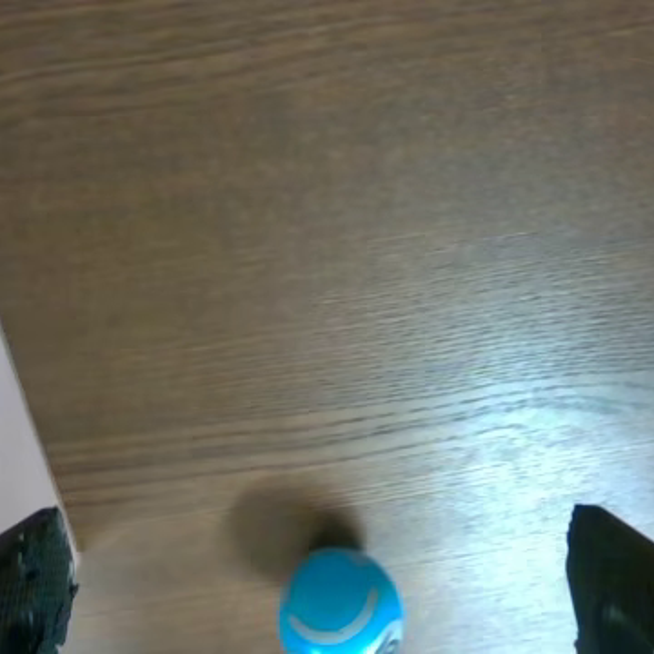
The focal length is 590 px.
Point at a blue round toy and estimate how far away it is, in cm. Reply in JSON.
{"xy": [342, 614], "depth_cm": 25.1}
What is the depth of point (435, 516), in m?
0.298
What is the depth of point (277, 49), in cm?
21.5
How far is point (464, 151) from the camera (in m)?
0.233
